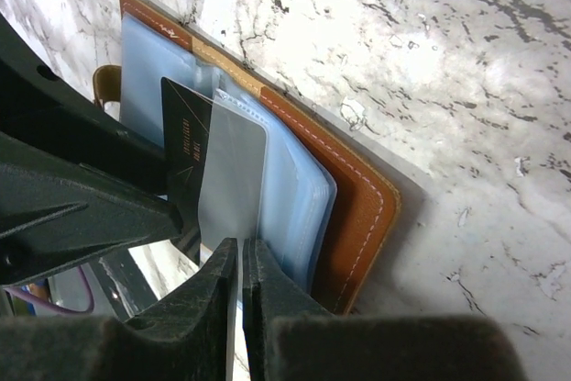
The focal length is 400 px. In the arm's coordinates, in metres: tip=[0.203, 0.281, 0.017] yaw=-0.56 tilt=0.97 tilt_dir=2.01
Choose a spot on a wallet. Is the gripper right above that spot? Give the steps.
Wallet: pixel (366, 207)
Spot straight below the gripper: (264, 236)
Offset right in the image ~ 0.048 m
Offset up in the image ~ 0.031 m
Image right, in the arm's axes = (cos(yaw), sin(yaw)) = (cos(-0.56), sin(-0.56)) = (0.847, -0.531)
Image up, in the arm's axes = (-sin(yaw), cos(yaw)) = (0.531, 0.847)
Move = offset right * image right + offset up * image up = 0.048 * (0.847, -0.531) + 0.031 * (0.531, 0.847) = (0.057, 0.001) m
Target = tip + move = (0.203, 0.281) + (0.057, 0.001) = (0.260, 0.282) m
Length of the move = sqrt(0.057**2 + 0.001**2) = 0.057 m
Lined up (within 0.02 m)? 0.057 >= 0.02, so no
